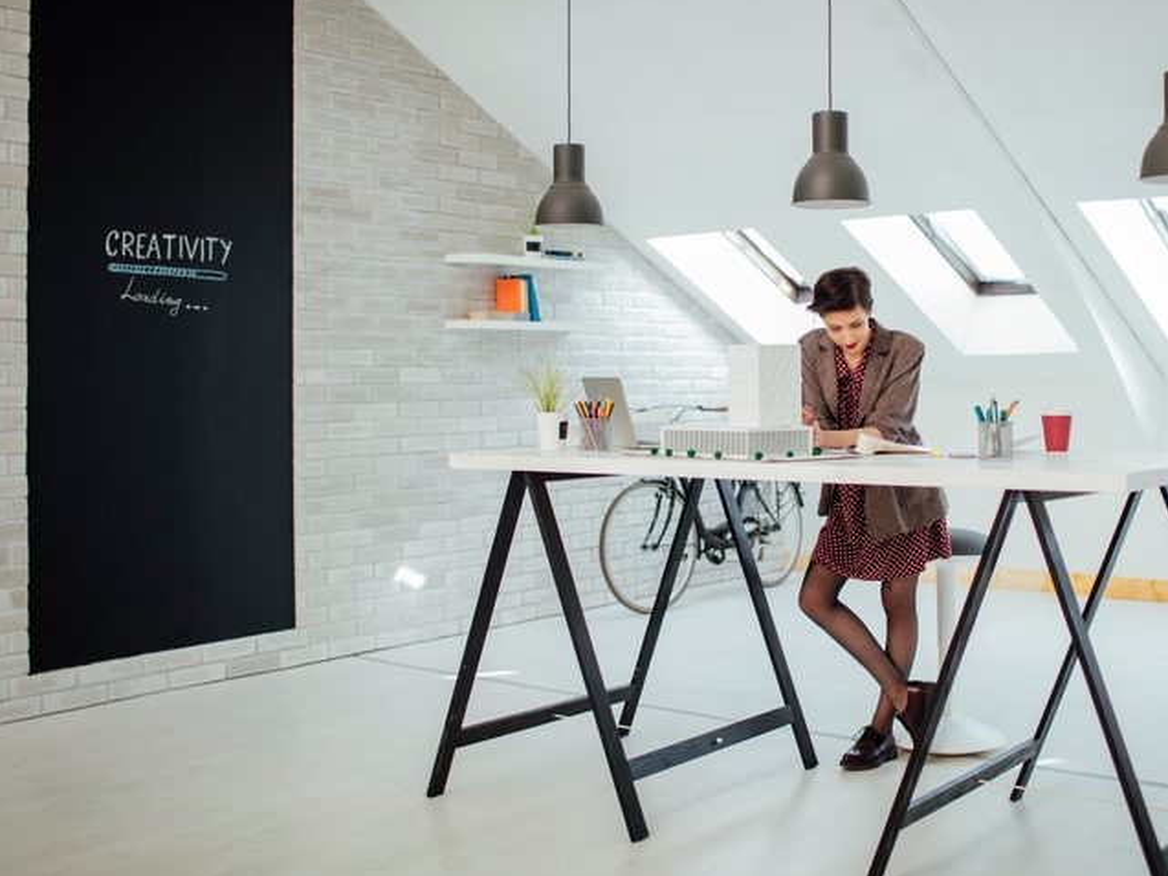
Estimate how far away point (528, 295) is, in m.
6.168
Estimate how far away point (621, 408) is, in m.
3.793
